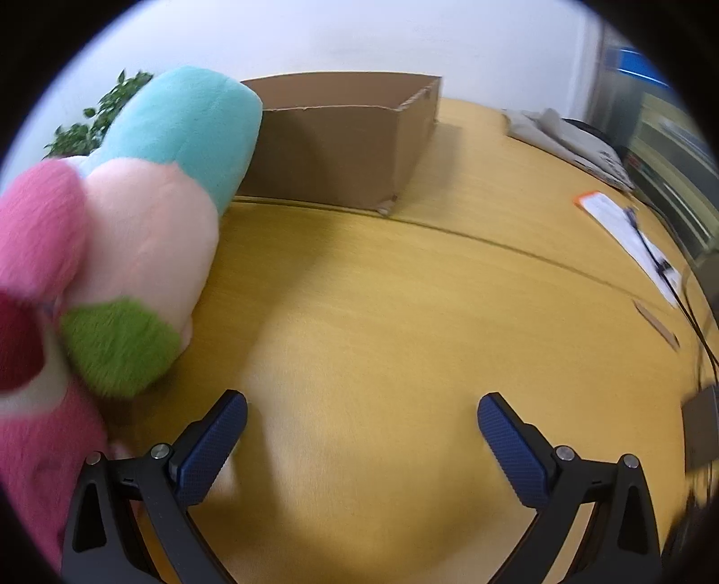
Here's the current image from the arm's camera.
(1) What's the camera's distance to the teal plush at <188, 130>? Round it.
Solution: 9cm
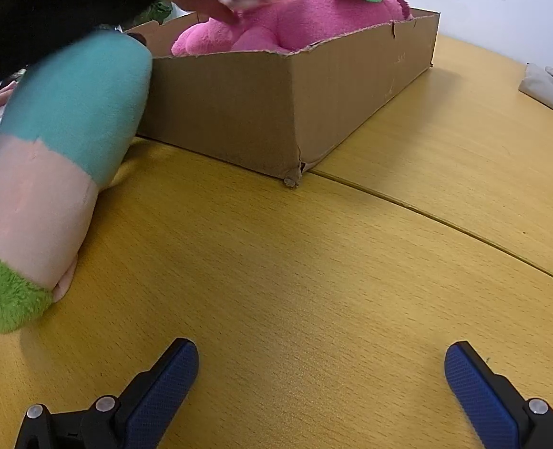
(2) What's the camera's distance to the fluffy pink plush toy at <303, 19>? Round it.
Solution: 24cm
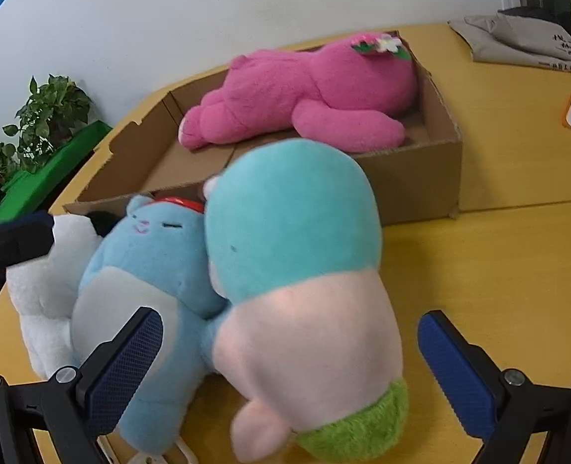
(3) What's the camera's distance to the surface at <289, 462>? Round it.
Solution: 16cm
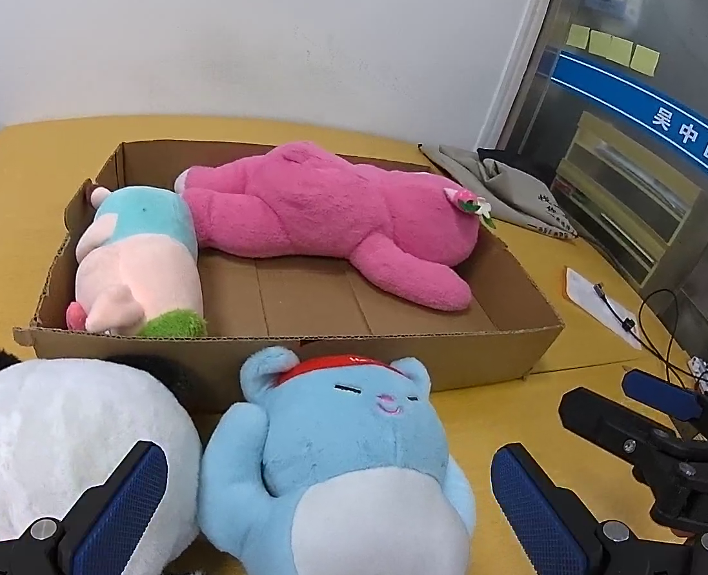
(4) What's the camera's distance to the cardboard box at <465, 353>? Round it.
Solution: 32cm
